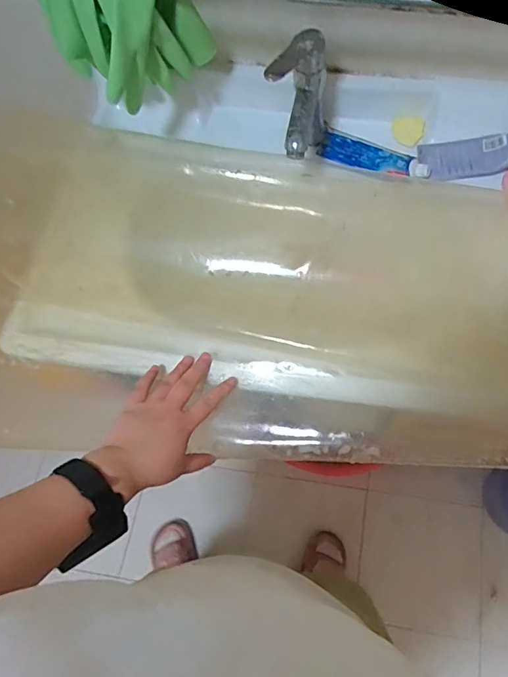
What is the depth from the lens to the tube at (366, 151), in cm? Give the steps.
Edge pixels: (322, 141), (428, 177)
Physical size across the view: about 16.4 cm
Size in the image = sqrt((428 - 322)^2 + (177 - 141)^2) = 112 px
Focal length: about 460 px
Depth = focal length * physical size / size in the image = 460 * 16.4 / 112 = 67.4 cm
